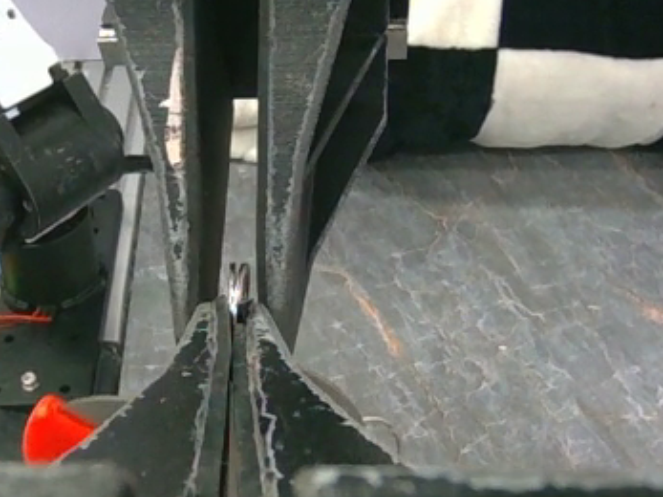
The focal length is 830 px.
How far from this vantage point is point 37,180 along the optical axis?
417 millimetres

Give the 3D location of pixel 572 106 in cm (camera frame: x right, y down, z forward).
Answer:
(16.1, -9.7, 57.8)

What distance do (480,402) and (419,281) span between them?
101 mm

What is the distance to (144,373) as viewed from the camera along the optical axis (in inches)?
19.07

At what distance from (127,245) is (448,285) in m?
0.219

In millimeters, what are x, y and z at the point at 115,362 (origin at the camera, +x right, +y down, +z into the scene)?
(-130, 68, 487)

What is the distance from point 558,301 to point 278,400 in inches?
18.56

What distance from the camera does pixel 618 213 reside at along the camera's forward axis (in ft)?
2.010

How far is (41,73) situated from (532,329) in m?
0.327

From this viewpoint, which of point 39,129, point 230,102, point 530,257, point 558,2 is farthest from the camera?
point 530,257

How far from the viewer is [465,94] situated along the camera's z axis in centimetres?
56.6

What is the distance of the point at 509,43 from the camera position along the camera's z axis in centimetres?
54.4

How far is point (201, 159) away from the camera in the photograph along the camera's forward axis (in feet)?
0.519

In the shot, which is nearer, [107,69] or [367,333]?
[367,333]

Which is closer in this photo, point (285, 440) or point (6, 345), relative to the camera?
point (285, 440)

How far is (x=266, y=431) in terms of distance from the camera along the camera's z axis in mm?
88

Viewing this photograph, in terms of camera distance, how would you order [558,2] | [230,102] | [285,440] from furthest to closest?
[558,2]
[230,102]
[285,440]

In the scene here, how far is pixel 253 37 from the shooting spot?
17.2cm

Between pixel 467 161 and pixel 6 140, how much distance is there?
367 mm

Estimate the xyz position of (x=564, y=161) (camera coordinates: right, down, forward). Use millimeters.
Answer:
(178, -68, 659)

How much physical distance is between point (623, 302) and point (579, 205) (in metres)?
0.099

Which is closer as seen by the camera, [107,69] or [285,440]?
[285,440]

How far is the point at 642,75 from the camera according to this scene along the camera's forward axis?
1.838 ft
